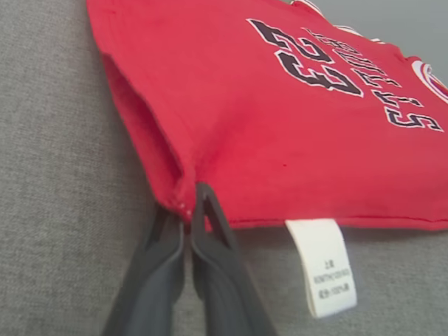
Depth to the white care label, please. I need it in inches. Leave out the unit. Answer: 4.5
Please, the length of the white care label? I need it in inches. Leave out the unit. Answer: 1.2
